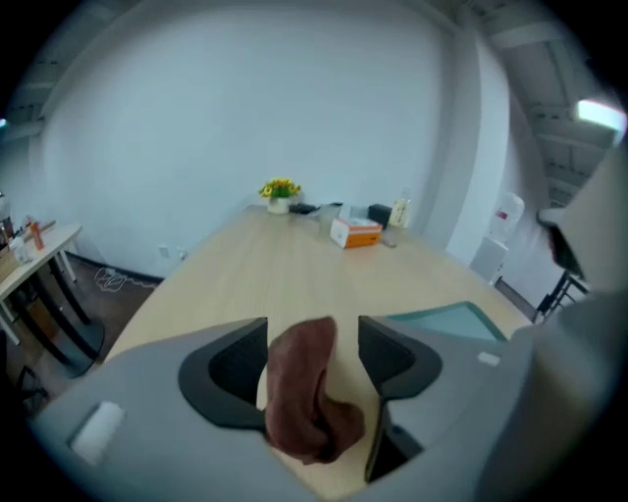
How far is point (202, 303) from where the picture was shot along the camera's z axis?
0.210 metres

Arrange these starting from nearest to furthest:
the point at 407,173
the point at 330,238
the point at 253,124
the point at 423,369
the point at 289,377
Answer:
the point at 423,369
the point at 289,377
the point at 330,238
the point at 253,124
the point at 407,173

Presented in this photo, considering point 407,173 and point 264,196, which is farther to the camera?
point 407,173

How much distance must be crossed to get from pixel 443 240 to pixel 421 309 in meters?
0.966

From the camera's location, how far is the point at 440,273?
0.405 metres

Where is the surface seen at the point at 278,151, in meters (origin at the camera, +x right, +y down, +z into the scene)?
(-0.192, -0.524, 0.706)

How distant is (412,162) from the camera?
0.792m

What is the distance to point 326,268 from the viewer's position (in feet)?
1.182

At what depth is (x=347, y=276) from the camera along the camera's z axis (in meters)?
0.339

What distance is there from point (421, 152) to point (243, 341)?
1.242 meters

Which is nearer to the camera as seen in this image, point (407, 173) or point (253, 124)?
point (253, 124)

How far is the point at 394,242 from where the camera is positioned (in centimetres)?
55.5

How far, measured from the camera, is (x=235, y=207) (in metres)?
0.819

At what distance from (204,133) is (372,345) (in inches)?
42.36

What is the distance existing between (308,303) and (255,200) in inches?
29.83

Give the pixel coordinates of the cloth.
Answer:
(299,393)

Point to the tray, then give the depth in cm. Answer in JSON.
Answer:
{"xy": [442, 323], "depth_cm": 22.8}

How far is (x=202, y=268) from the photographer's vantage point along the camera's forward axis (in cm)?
28.7

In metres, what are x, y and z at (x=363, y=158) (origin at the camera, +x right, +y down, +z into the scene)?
(0.293, -0.529, 0.767)
